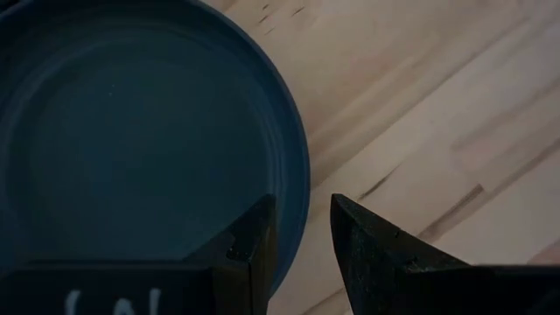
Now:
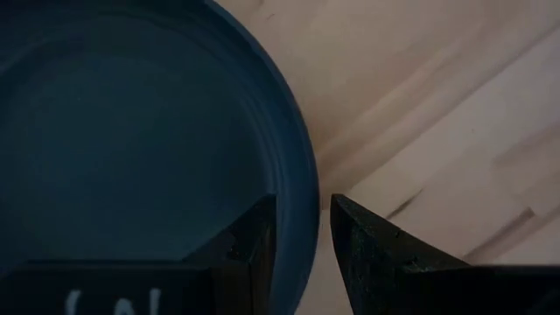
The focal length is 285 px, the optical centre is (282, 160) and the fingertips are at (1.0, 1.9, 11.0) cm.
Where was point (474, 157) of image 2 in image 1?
[434, 145]
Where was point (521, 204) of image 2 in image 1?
[473, 182]
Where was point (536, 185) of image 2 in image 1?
[484, 166]
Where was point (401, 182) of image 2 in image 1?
[373, 167]
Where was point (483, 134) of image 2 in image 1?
[441, 126]
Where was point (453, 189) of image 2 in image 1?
[416, 172]
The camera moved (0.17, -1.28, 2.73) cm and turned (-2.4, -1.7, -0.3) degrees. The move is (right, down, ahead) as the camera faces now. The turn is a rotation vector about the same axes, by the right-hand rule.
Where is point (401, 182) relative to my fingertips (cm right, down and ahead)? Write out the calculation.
In image 1: (373, 167)
Lens distortion: small
Corrected for the turn = (373, 167) rotated by (2.4, 1.7, 0.3) degrees = (382, 156)
Disparity in y = 156 - 182 = -26 px
Pixels from centre = 156 - 160 = -4 px
Depth = (focal length * move down - pixels from centre * move ahead) / disparity = (285 * (-1.28) - (-4) * 2.73) / (-26) = (-364.8 - (-10.92)) / (-26) = -353.88 / (-26) = 13.6 cm
Right of the camera = (x - centre x) * depth / focal length = (401 - 282) * 13.6 / 285 = 5.7 cm
Down from the camera = (y - centre y) * depth / focal length = (182 - 160) * 13.6 / 285 = 1.0 cm
Offset = (right, down, depth) - fingertips = (5.7, 1.0, 13.6) - (1.0, 1.9, 11.0) = (4.7, -0.9, 2.6) cm
Between the fingers? no
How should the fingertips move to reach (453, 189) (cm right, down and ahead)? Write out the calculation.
In image 1: (416, 172)
Lens distortion: small
Corrected for the turn = (416, 172) rotated by (2.4, 1.7, 0.3) degrees = (426, 161)
Disparity in y = 161 - 189 = -28 px
Pixels from centre = 161 - 160 = 1 px
Depth = (focal length * move down - pixels from centre * move ahead) / disparity = (285 * (-1.28) - 1 * 2.73) / (-28) = (-364.8 - 2.73) / (-28) = -367.53 / (-28) = 13.1 cm
Right of the camera = (x - centre x) * depth / focal length = (453 - 282) * 13.1 / 285 = 7.9 cm
Down from the camera = (y - centre y) * depth / focal length = (189 - 160) * 13.1 / 285 = 1.3 cm
Offset = (right, down, depth) - fingertips = (7.9, 1.3, 13.1) - (1.0, 1.9, 11.0) = (6.9, -0.6, 2.1) cm
Between the fingers? no
